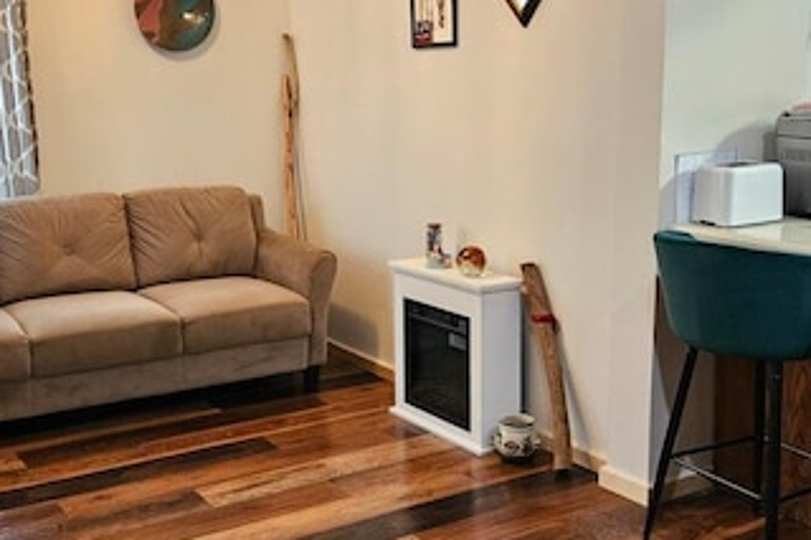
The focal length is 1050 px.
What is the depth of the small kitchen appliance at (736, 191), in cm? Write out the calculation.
Endpoints: (690, 194), (784, 194)
Real size ≈ 27.6 cm
Apparent size = 784 - 690 = 94 px
Depth = focal length · real size / apparent size = 1050 · 27.6 / 94 = 308.3 cm
